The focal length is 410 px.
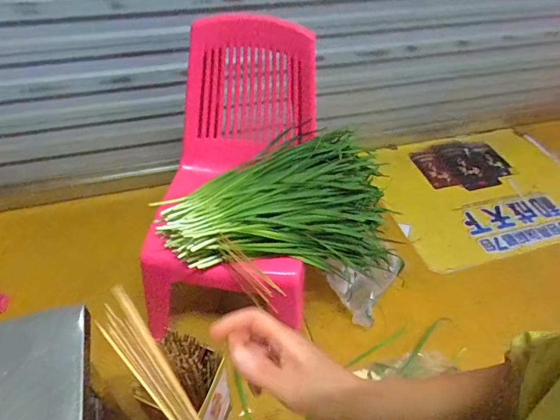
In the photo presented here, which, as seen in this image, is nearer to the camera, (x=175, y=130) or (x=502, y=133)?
(x=175, y=130)

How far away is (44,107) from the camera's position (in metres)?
1.166

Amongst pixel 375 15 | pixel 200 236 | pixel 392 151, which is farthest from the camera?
pixel 392 151

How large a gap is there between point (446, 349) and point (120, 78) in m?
1.104

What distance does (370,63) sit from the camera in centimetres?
112.7

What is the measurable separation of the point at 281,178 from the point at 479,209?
0.751 m

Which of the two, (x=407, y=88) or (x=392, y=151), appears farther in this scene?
(x=392, y=151)

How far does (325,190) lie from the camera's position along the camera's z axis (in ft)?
2.716

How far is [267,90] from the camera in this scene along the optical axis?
3.353 feet

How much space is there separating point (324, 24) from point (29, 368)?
3.071ft

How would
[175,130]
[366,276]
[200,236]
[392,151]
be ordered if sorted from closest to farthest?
[200,236] < [366,276] < [175,130] < [392,151]

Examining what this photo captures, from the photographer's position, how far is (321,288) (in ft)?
3.526

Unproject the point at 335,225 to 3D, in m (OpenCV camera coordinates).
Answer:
(0.114, 0.031, 0.838)

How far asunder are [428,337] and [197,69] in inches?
33.07

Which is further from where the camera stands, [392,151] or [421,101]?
[392,151]

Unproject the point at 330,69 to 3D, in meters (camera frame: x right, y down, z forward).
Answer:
(0.145, -0.400, 1.159)

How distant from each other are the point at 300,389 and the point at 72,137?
1184mm

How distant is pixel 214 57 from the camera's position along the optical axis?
90.1 centimetres

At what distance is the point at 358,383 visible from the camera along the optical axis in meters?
0.335

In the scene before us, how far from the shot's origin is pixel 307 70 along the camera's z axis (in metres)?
0.887

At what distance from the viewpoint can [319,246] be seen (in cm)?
81.3

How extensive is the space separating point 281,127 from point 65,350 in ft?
2.621

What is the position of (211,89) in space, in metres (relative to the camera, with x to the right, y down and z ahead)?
(-0.157, -0.278, 0.940)
